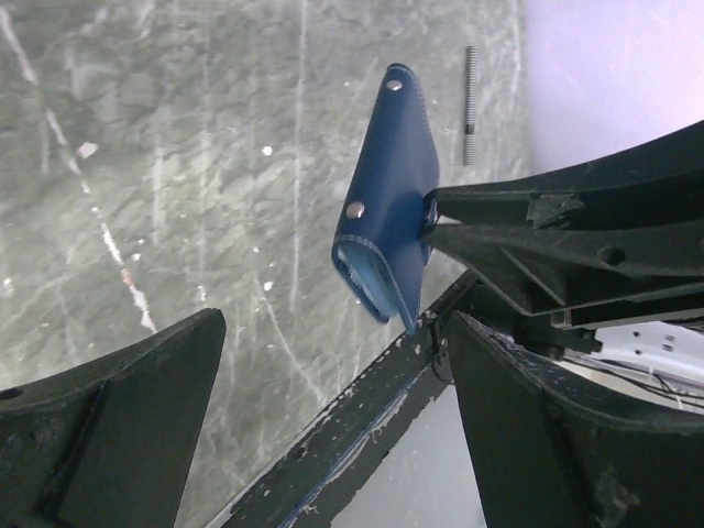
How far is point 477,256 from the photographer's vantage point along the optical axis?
212 millimetres

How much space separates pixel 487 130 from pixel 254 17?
0.36 metres

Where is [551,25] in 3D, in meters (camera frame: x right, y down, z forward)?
(0.288, -0.346, 0.611)

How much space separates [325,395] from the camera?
0.38 m

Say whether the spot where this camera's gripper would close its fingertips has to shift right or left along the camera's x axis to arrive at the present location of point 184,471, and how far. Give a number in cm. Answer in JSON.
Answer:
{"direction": "left", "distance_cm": 4.8}

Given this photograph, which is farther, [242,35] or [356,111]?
[356,111]

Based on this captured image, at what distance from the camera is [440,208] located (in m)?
0.21

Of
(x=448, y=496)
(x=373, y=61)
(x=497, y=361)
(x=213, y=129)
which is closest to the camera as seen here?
(x=497, y=361)

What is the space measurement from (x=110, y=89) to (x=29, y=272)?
0.324 ft

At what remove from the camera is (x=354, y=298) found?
0.39 m

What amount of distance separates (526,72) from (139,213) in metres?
0.58

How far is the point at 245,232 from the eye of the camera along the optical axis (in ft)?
0.96

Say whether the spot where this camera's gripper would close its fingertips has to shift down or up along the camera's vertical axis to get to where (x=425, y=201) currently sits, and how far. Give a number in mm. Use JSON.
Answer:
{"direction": "up", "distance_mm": 50}

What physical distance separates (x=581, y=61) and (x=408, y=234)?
587mm

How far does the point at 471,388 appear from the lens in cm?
12.0

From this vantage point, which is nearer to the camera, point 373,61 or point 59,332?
point 59,332

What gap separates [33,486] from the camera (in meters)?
0.06

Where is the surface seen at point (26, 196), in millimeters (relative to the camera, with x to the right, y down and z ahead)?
(-150, -33, 197)

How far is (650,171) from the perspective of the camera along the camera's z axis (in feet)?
0.58

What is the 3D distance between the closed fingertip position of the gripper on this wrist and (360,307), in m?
0.25

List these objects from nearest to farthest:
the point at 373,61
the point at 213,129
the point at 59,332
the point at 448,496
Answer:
the point at 59,332 → the point at 213,129 → the point at 373,61 → the point at 448,496

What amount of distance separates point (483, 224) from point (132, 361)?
155 millimetres

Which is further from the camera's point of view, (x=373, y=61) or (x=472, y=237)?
(x=373, y=61)

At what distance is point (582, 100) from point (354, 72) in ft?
1.48

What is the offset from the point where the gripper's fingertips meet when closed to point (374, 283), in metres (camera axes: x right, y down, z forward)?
(0.008, -0.012, 0.026)

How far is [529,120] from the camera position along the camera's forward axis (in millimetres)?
640

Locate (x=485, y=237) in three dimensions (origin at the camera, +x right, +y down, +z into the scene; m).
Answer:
(0.061, -0.014, 0.196)
